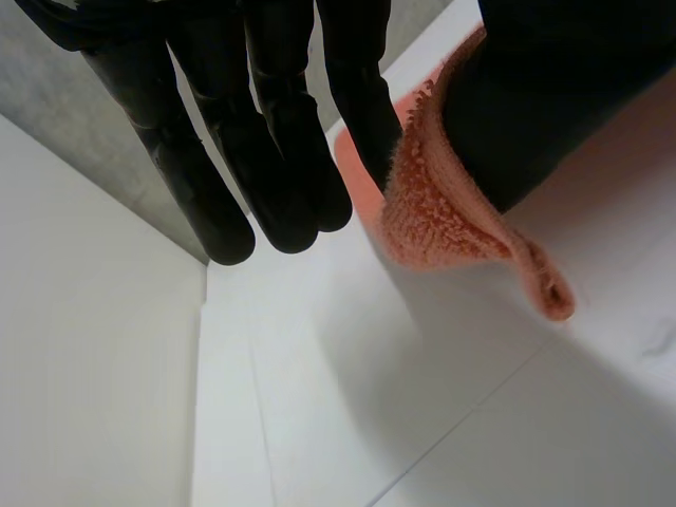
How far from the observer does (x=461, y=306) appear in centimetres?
21.7

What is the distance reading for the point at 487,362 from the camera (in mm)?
185

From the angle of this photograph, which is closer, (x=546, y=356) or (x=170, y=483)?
(x=546, y=356)

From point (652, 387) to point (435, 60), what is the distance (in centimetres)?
45.5

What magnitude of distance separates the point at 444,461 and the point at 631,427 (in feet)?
0.23

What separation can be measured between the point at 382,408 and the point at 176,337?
0.965ft

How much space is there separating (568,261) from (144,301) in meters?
0.41

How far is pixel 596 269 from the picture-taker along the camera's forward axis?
0.580 ft

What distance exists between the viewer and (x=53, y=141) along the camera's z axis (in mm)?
563

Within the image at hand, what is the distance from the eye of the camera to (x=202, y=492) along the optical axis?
0.28 meters

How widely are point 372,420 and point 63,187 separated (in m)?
0.50

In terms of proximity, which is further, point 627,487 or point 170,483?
point 170,483

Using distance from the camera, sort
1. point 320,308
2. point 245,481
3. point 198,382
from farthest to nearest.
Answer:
point 198,382 → point 320,308 → point 245,481

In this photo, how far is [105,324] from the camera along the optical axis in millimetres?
369

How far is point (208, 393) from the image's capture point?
1.180 feet

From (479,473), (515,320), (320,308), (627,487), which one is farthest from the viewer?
(320,308)

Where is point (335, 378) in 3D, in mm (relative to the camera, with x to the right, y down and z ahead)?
(-2, 74, 252)

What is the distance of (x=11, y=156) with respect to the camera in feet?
1.57

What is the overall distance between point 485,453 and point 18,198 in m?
0.49

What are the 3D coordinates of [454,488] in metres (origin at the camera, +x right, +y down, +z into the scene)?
(0.045, 0.090, 0.160)

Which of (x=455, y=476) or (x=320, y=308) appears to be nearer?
(x=455, y=476)

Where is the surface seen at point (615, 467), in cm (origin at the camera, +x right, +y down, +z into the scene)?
(8.7, 6.6, 13.0)

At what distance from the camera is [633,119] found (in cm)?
21.5
